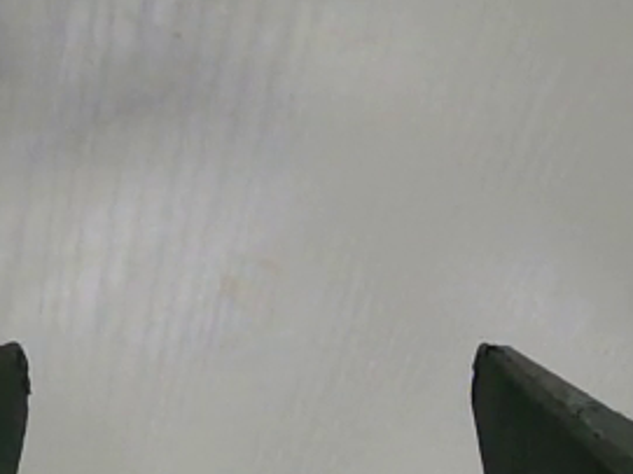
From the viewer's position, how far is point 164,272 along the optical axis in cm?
21.7

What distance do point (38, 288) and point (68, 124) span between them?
1.77 inches

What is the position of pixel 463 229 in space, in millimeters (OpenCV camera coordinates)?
(37, -2, 234)

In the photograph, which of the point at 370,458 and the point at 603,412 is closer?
the point at 603,412

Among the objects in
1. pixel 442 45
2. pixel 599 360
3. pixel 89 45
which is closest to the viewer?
pixel 89 45

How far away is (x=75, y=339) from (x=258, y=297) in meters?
0.046

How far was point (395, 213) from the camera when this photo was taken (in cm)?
22.4

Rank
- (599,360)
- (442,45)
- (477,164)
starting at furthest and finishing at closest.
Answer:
(599,360) > (477,164) > (442,45)

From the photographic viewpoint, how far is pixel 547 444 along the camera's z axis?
0.115 metres

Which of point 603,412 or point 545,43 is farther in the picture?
point 545,43

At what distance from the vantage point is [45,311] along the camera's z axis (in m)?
0.214

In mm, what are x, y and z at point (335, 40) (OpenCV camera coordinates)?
(4, -40, 190)

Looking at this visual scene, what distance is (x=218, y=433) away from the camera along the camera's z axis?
260mm

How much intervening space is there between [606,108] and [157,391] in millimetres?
133

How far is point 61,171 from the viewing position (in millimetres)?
192

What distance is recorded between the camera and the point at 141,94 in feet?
0.609

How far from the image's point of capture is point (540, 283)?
0.255m

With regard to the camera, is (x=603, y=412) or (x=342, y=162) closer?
(x=603, y=412)

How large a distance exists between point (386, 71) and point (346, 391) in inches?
4.04

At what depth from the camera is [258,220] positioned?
0.704 ft

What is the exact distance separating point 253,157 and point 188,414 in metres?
0.085

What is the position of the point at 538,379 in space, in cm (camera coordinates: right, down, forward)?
(3.0, 1.9, 12.5)
